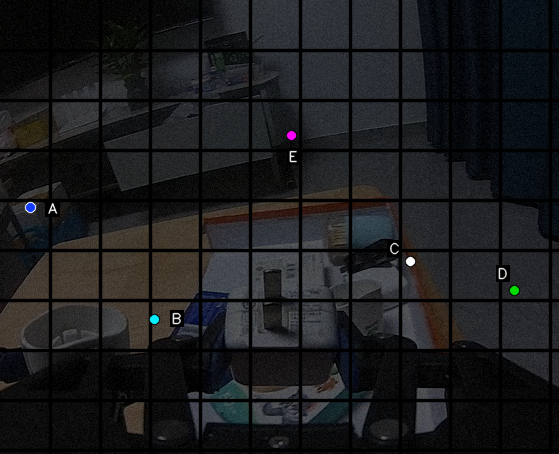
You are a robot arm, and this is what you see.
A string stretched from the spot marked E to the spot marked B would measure one hundred forty-three centimetres.
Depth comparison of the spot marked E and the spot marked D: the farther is the spot marked E.
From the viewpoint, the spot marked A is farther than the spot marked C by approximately eighty-three centimetres.
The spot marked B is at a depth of thirty-six centimetres.
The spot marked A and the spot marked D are one hundred fifty-one centimetres apart.
